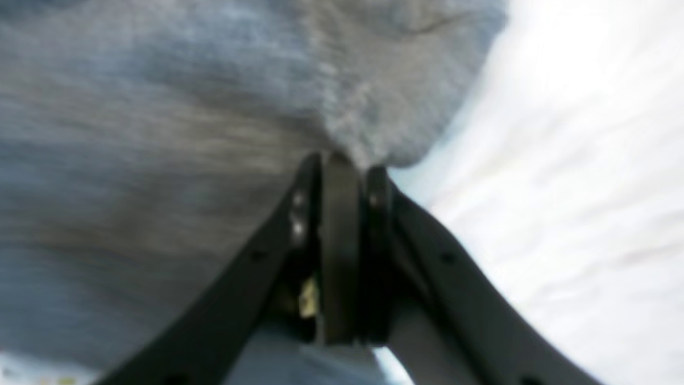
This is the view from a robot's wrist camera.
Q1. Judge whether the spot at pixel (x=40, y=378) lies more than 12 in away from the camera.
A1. no

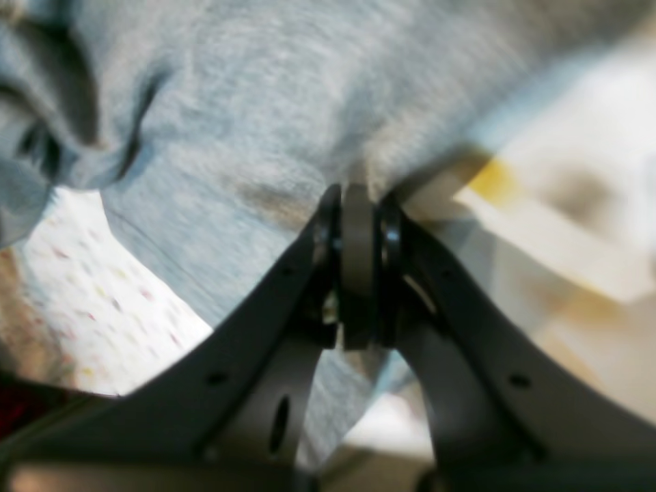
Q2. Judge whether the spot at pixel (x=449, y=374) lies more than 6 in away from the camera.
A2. no

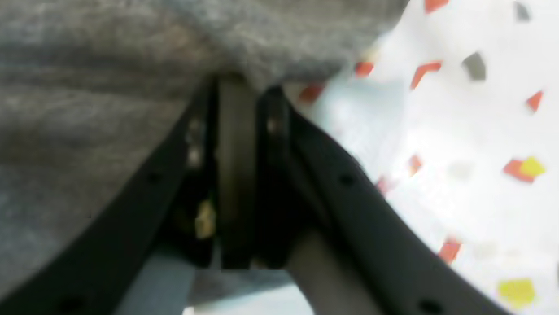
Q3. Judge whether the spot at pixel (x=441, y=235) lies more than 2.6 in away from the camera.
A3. yes

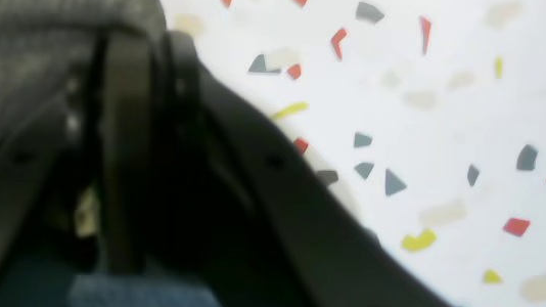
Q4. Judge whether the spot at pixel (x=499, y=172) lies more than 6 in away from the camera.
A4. yes

